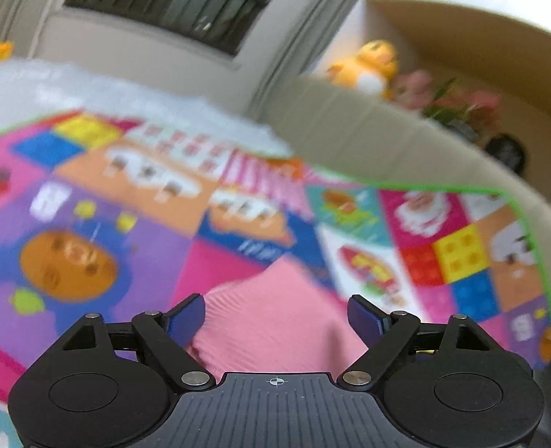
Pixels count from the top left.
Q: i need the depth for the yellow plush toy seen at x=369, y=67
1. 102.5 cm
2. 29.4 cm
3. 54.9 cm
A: 1. 102.5 cm
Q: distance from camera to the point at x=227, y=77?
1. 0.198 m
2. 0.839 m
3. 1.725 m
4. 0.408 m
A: 3. 1.725 m
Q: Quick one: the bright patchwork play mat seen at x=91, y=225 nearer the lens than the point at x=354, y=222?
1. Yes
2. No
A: 1. Yes
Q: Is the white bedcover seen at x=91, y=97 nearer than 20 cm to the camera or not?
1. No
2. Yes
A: 1. No
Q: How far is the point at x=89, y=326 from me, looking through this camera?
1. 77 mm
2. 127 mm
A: 1. 77 mm
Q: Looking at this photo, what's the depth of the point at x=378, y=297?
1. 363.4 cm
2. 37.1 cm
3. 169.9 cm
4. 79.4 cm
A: 2. 37.1 cm
